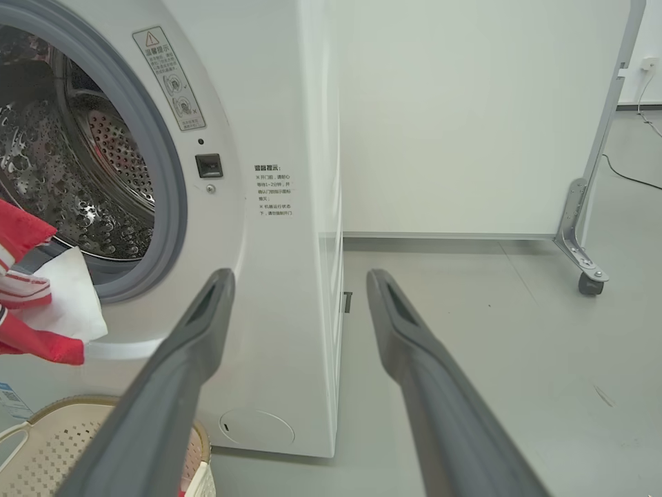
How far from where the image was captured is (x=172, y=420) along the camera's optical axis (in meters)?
0.06

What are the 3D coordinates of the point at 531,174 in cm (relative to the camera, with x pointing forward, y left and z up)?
(81.0, -44.2, 16.6)

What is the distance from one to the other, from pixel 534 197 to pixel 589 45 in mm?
310

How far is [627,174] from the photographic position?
141.1 centimetres

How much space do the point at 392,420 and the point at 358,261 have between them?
1.511ft

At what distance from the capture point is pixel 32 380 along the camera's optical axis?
16.48 inches

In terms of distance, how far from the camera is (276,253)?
0.29m

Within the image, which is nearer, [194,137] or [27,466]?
[194,137]

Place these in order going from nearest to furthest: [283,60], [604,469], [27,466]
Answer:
[283,60]
[27,466]
[604,469]

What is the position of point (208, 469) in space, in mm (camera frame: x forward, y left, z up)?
(349, 131, -238)

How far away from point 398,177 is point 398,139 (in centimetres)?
9.1

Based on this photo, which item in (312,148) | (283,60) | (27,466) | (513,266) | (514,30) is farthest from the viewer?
(513,266)

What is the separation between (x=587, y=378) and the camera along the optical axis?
61.4 centimetres

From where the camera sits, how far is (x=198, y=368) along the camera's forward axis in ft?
0.24

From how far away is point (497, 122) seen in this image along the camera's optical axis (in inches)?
29.59

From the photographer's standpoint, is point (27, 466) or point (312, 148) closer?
point (312, 148)

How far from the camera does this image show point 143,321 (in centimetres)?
36.9

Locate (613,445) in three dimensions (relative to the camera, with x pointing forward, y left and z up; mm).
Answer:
(513, -398, -279)

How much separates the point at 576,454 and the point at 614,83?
664 mm

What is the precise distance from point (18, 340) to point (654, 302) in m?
1.06

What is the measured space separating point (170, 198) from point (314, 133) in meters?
0.14

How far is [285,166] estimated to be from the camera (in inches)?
9.92

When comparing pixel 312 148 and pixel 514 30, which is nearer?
pixel 312 148
